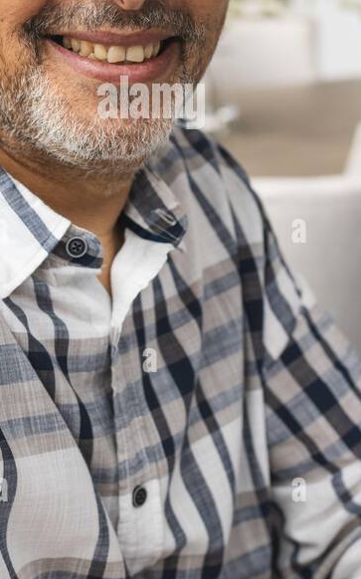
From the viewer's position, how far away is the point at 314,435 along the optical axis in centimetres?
107

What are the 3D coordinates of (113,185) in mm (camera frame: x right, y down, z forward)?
(-53, -82, 924)

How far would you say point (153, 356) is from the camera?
953mm

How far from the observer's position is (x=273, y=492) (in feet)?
3.60

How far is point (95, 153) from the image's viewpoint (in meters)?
0.87

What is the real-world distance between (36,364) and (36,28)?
0.24 metres

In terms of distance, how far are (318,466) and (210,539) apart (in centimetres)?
13

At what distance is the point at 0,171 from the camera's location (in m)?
0.86

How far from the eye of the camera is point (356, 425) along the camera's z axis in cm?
108

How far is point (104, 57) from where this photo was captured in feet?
2.84

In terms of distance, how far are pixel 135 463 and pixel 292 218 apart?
942 mm

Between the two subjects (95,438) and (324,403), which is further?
(324,403)

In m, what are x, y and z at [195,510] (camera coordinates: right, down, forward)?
(0.01, 0.18, 0.99)

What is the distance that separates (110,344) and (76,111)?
0.59 ft

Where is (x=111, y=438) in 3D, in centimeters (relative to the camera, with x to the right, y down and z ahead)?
(-5, 11, 90)

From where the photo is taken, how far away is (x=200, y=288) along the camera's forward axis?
1015 mm

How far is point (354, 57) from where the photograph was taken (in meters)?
6.17

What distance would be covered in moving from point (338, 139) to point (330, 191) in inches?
37.4

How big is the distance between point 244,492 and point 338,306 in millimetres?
930

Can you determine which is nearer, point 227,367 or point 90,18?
point 90,18
